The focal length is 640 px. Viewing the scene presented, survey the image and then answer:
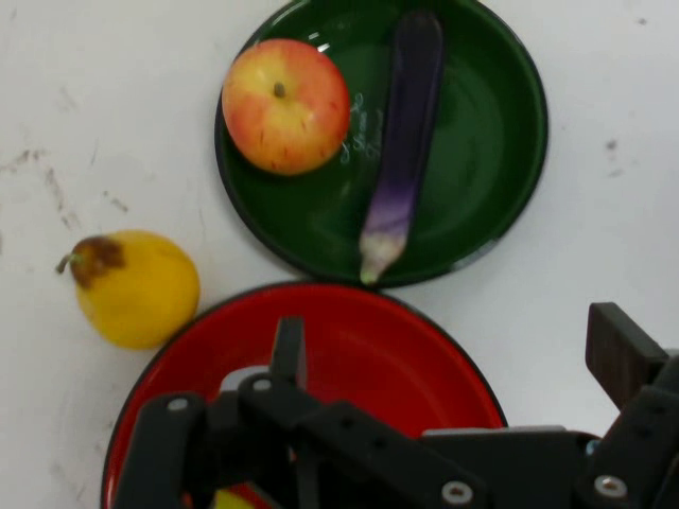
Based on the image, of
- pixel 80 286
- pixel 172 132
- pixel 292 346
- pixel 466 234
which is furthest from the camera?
pixel 172 132

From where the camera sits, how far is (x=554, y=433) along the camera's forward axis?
0.116 metres

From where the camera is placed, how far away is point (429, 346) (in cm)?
38.7

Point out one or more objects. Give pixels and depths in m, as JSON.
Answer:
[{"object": "pear", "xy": [138, 290], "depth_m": 0.380}, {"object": "red plate", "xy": [371, 344], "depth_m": 0.411}]

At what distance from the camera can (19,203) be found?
477 millimetres

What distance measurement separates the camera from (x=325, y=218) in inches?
17.72

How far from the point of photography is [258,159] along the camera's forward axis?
0.415m

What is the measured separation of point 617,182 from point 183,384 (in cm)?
32.0

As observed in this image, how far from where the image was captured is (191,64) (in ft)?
1.621

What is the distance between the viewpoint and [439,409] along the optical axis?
39.6cm

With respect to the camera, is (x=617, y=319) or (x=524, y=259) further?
(x=524, y=259)

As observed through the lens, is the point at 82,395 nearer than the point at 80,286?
No

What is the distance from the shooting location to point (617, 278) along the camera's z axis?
42.7cm

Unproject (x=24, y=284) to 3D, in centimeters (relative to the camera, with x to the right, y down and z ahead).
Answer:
(-22.4, 2.2, 46.1)

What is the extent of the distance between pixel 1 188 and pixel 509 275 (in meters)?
0.374

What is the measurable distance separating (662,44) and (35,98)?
46.8 centimetres

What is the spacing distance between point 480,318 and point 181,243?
0.214 meters

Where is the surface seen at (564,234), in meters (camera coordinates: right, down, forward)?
(0.152, -0.013, 0.437)
